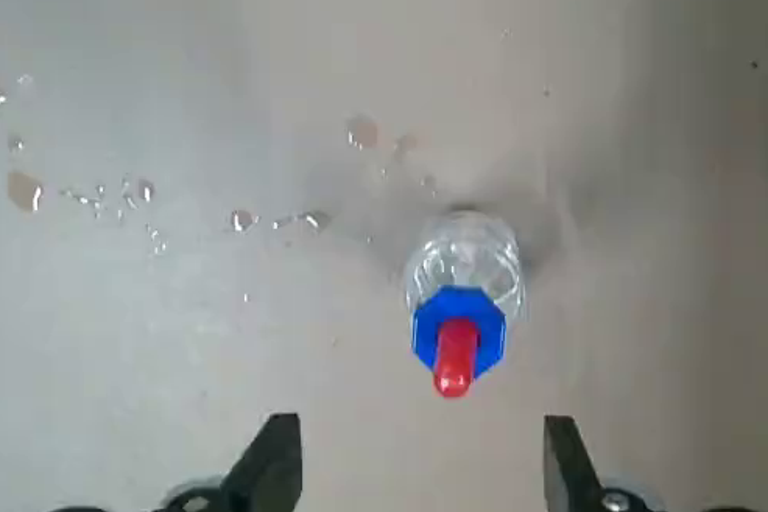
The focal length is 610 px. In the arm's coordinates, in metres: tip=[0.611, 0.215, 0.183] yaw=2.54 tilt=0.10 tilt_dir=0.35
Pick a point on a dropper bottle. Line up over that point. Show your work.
Dropper bottle: pixel (461, 284)
Going straight down, the gripper lands at: (443, 351)
Error right in the image ≈ 0.005 m
Error up in the image ≈ 0.013 m
Image right, in the arm's axes = (cos(yaw), sin(yaw)) = (cos(2.54), sin(2.54)) = (-0.824, 0.566)
Image up, in the arm's axes = (-sin(yaw), cos(yaw)) = (-0.566, -0.824)
Move = error right · image right + error up · image up = 0.005 · (-0.824, 0.566) + 0.013 · (-0.566, -0.824) = (-0.011, -0.008) m
New position = tip + move = (0.611, 0.215) + (-0.011, -0.008) = (0.600, 0.207) m
Distance to move = √((-0.011)² + (-0.008)²) = 0.014 m
Already lined up (within 0.02 m)? 0.014 < 0.02, so yes
